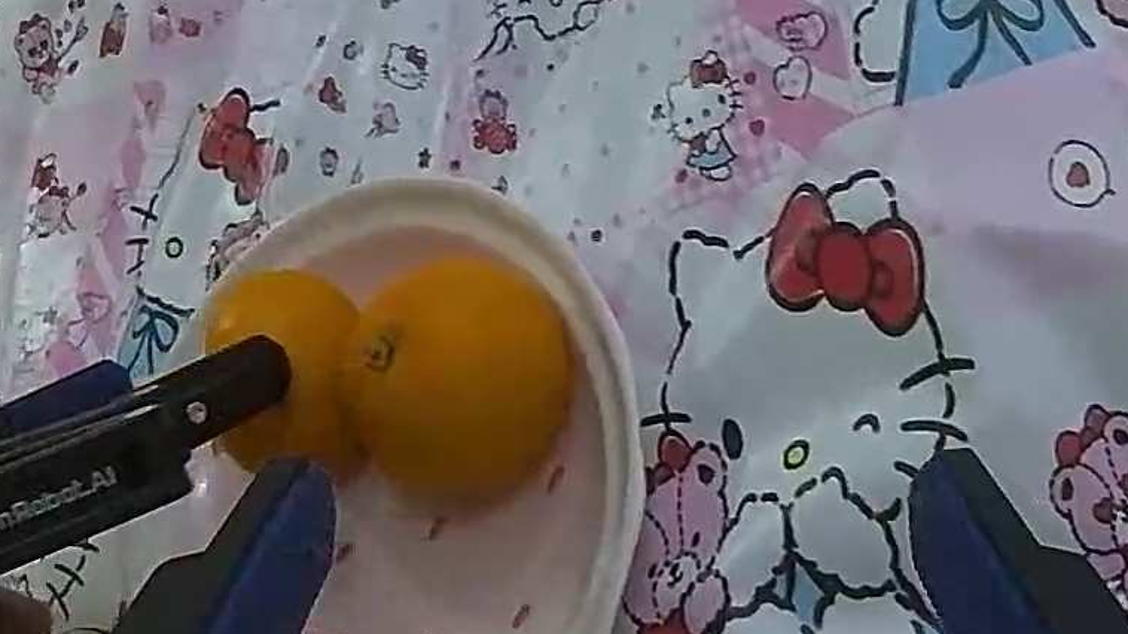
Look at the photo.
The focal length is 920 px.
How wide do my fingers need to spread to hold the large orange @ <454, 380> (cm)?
6.2 centimetres

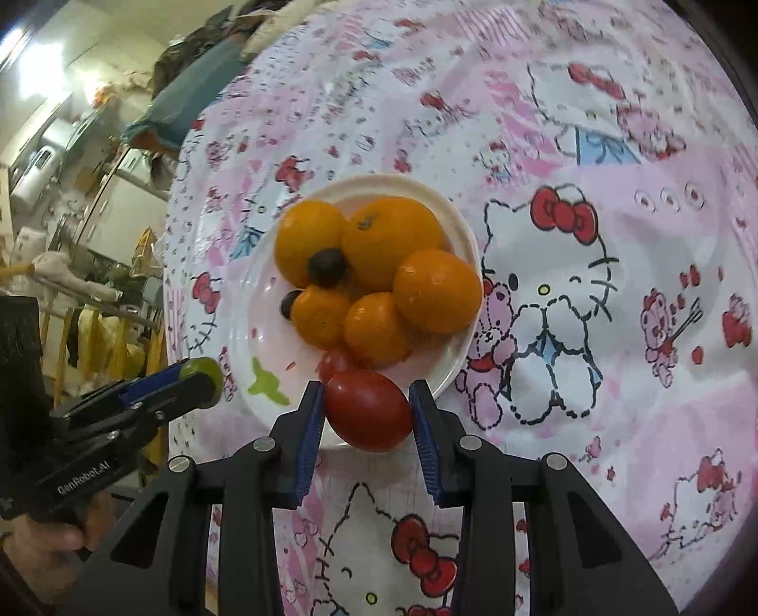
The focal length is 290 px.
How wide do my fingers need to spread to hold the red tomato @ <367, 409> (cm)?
3.8 centimetres

